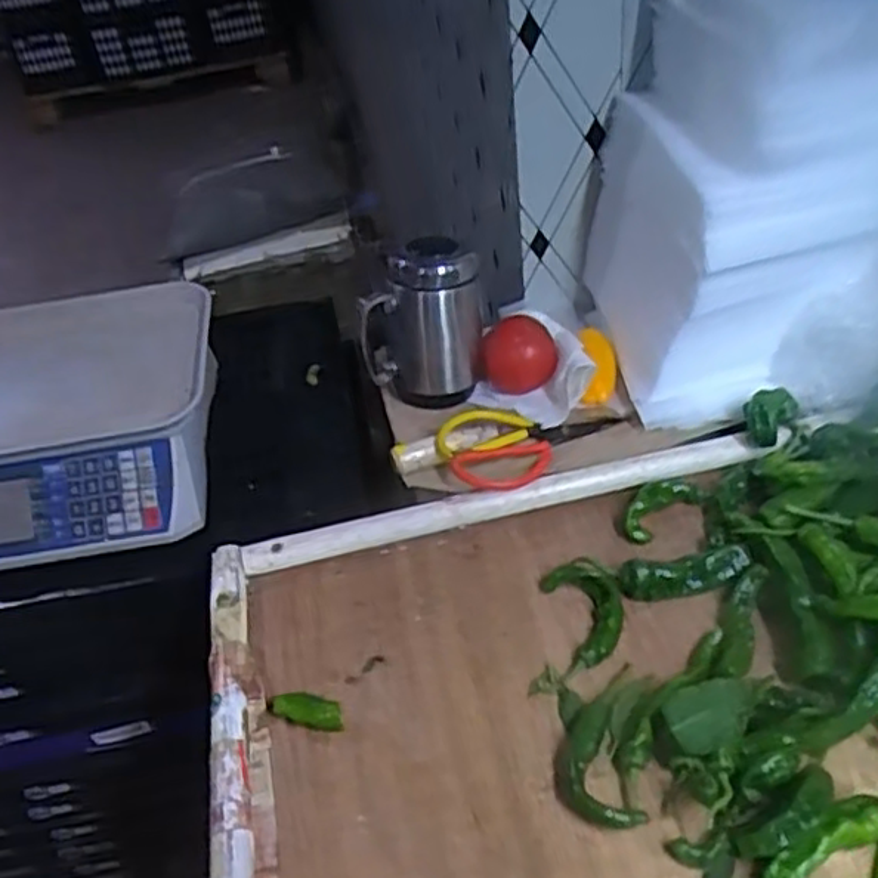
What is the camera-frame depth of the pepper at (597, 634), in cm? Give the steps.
Opposite edges: (570, 561), (559, 693)
Real span parallel to the image plane ~ 9.5 cm
Span in the image = sqrt((570 - 559)**2 + (693 - 561)**2) = 132 px
Focal length ~ 870 px
Distance from the camera = focal length * real span / span in the image = 870 * 9.5 / 132 = 62.6 cm
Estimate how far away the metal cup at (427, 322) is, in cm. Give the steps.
Opposite edges: (422, 237), (423, 408)
Real span parallel to the image plane ~ 15.7 cm
Span in the image = sqrt((423 - 422)**2 + (408 - 237)**2) = 171 px
Distance from the camera = focal length * real span / span in the image = 870 * 15.7 / 171 = 79.9 cm
